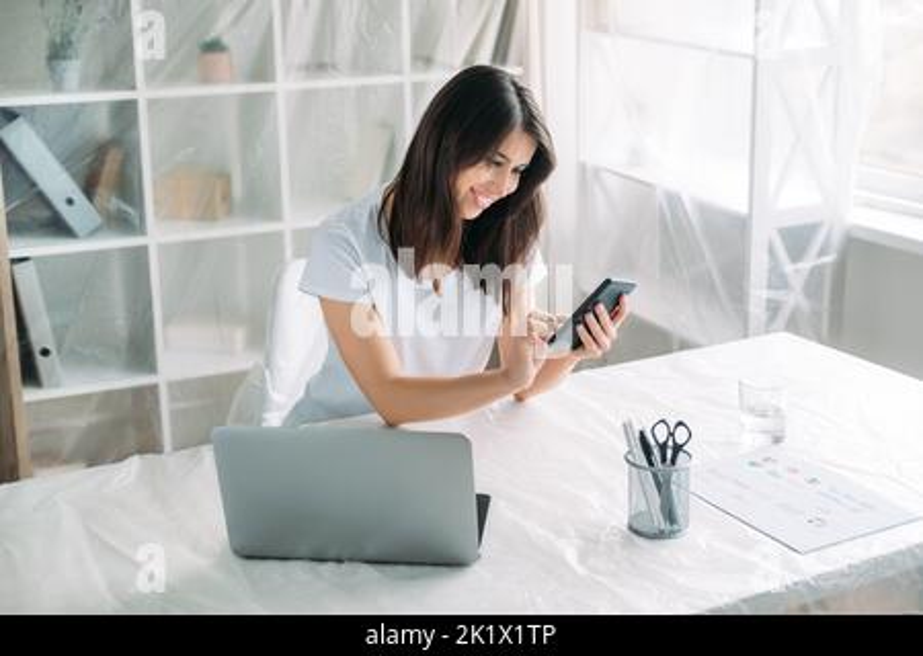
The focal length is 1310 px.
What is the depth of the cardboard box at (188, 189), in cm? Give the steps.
Edges: (154, 192), (232, 192)
Actual size parallel to the image plane ≈ 18.3 cm
Apparent size = 232 - 154 = 78 px
Depth = focal length * actual size / apparent size = 1310 * 18.3 / 78 = 307.3 cm
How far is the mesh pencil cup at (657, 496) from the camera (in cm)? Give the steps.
Edges: (625, 453), (682, 533)
Actual size parallel to the image plane ≈ 11.7 cm
Apparent size = sqrt((682 - 625)^2 + (533 - 453)^2) = 98 px
Depth = focal length * actual size / apparent size = 1310 * 11.7 / 98 = 156.4 cm
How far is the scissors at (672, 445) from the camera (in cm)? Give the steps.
Edges: (665, 418), (665, 465)
Actual size parallel to the image plane ≈ 5.7 cm
Apparent size = 465 - 418 = 47 px
Depth = focal length * actual size / apparent size = 1310 * 5.7 / 47 = 158.9 cm
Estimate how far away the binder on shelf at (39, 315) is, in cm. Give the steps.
Edges: (25, 258), (46, 388)
Actual size parallel to the image plane ≈ 29.4 cm
Apparent size = sqrt((46 - 25)^2 + (388 - 258)^2) = 132 px
Depth = focal length * actual size / apparent size = 1310 * 29.4 / 132 = 291.8 cm
